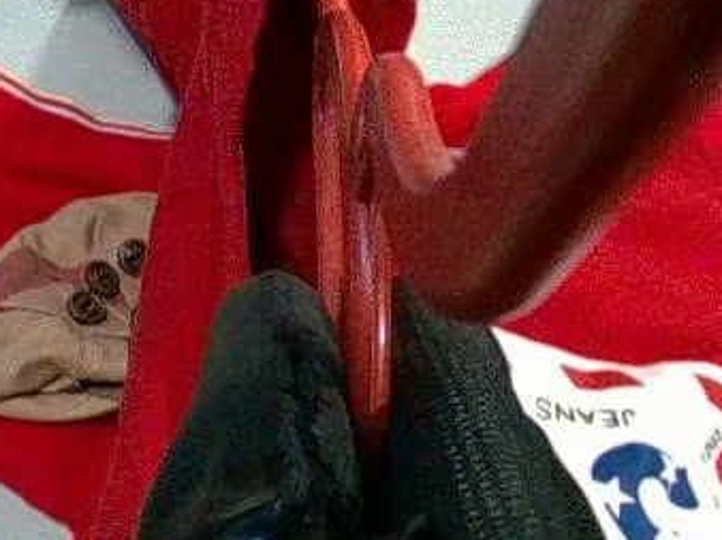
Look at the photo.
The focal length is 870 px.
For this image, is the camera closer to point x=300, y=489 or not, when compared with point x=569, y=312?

Yep

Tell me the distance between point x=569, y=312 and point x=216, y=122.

21 cm or so.

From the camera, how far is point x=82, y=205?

Somewhere near 26 cm.

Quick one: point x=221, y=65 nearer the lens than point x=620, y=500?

Yep

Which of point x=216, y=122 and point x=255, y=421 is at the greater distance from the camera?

Point x=216, y=122 is the more distant one.

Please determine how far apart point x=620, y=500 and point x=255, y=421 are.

It comes to 22 cm.

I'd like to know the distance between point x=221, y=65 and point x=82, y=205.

My estimate is 14 cm.

